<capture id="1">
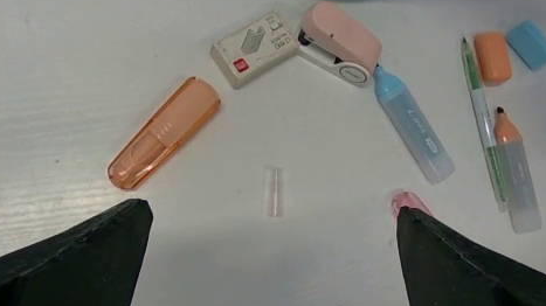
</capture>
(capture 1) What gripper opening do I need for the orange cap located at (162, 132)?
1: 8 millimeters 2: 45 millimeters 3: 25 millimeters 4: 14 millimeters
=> 3
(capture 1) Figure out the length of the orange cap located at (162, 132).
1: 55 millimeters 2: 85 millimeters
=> 2
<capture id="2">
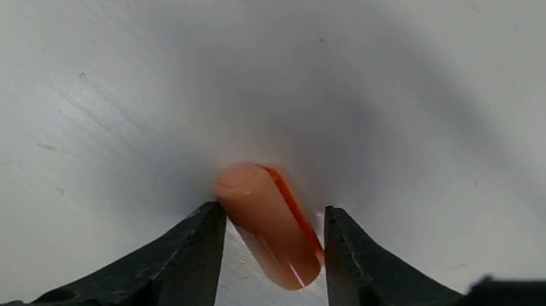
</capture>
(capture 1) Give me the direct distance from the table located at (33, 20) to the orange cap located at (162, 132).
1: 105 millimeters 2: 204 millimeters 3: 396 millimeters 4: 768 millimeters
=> 1
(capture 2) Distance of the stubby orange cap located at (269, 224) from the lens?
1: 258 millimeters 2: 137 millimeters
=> 2
